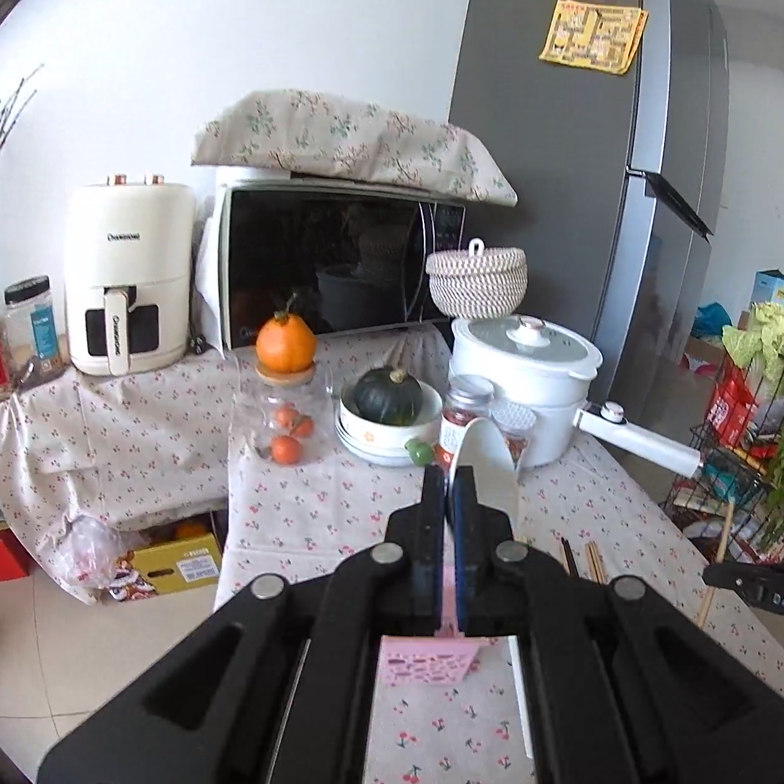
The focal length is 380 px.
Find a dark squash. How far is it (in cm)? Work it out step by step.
Pixel: (387, 395)
Endpoints: (355, 388), (422, 403)
Size in the image = √((422 − 355)² + (403 − 388)²) = 69 px
Physical size ≈ 9.7 cm
Distance = focal length × physical size ÷ size in the image = 380 × 9.7 ÷ 69 = 53.4 cm
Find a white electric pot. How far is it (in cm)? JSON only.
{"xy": [542, 367], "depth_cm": 47.6}
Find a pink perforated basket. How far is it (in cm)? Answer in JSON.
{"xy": [441, 658], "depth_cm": 22.8}
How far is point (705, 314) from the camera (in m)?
2.19
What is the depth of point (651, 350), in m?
0.89
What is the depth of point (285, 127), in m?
0.39
